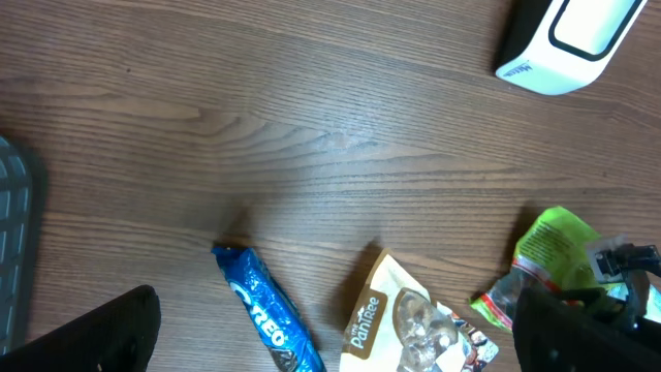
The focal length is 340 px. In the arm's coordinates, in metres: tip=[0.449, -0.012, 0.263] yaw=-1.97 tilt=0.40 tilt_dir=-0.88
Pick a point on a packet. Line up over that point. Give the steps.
Packet: pixel (266, 303)
Spot straight below the gripper: (282, 193)
Error right in the picture ≈ -0.017 m
Error up in the picture ≈ -0.103 m
Picture right, in the arm's axes = (cos(yaw), sin(yaw)) = (cos(-1.97), sin(-1.97)) = (-0.389, -0.921)
Picture up, in the arm's axes = (-sin(yaw), cos(yaw)) = (0.921, -0.389)
Move = error right × picture right + error up × picture up = -0.017 × (-0.389, -0.921) + (-0.103) × (0.921, -0.389) = (-0.088, 0.056) m
Goal = tip + move = (0.449, -0.012) + (-0.088, 0.056) = (0.361, 0.044) m
Length of the move = √((-0.088)² + 0.056²) = 0.104 m
Lined up already (within 0.02 m)? 0.104 ≥ 0.02, so no
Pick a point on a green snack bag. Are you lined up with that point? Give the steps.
Green snack bag: pixel (549, 262)
Spot straight below the gripper: (282, 193)
Error right in the picture ≈ 0.309 m
Error up in the picture ≈ -0.082 m
Picture right, in the arm's axes = (cos(yaw), sin(yaw)) = (cos(-1.97), sin(-1.97)) = (-0.389, -0.921)
Picture up, in the arm's axes = (-sin(yaw), cos(yaw)) = (0.921, -0.389)
Move = error right × picture right + error up × picture up = 0.309 × (-0.389, -0.921) + (-0.082) × (0.921, -0.389) = (-0.196, -0.253) m
Goal = tip + move = (0.449, -0.012) + (-0.196, -0.253) = (0.253, -0.265) m
Length of the move = √((-0.196)² + (-0.253)²) = 0.320 m
Lined up (within 0.02 m)? 0.320 ≥ 0.02, so no
